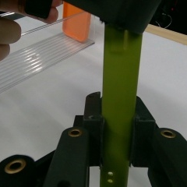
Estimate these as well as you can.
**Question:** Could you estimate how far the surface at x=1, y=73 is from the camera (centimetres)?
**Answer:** around 29.5 centimetres

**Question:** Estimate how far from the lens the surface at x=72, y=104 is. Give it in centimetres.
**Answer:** around 24.2 centimetres

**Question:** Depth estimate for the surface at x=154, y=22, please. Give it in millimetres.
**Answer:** around 1488 millimetres

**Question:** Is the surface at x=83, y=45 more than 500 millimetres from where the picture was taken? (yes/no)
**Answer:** no

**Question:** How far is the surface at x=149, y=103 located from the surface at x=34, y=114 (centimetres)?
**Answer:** around 16.1 centimetres

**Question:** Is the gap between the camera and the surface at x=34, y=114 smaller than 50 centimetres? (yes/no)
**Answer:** yes

